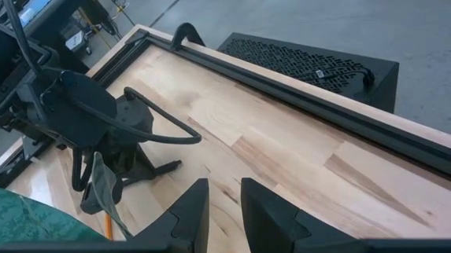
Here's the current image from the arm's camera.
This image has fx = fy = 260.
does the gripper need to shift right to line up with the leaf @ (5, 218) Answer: No
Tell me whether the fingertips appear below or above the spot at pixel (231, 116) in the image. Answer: Below
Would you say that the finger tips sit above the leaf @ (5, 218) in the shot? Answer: Yes
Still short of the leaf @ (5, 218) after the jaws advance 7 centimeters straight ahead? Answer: No
